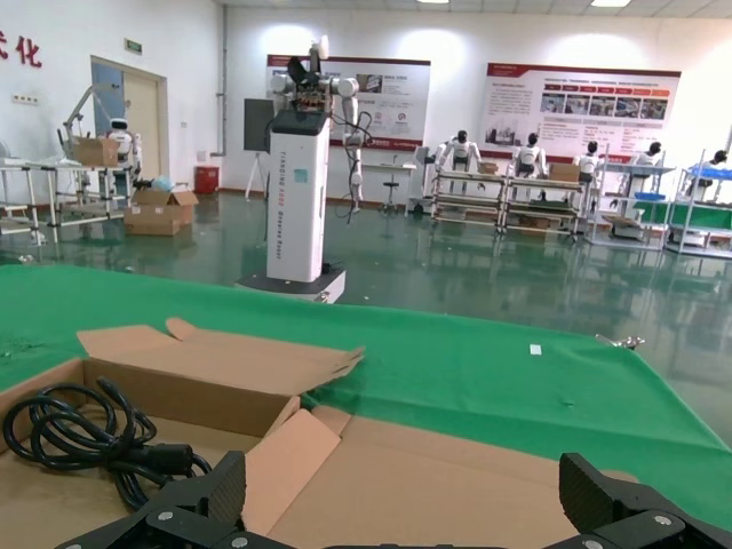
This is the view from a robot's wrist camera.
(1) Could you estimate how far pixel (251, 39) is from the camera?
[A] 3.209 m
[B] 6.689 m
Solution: B
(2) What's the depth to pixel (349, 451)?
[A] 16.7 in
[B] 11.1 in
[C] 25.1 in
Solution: A
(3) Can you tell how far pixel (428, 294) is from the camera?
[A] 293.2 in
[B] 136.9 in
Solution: B
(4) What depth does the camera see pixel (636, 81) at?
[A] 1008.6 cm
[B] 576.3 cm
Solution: B
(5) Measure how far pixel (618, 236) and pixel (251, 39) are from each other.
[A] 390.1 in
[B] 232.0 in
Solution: B
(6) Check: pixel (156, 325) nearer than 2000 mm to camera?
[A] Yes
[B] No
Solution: A
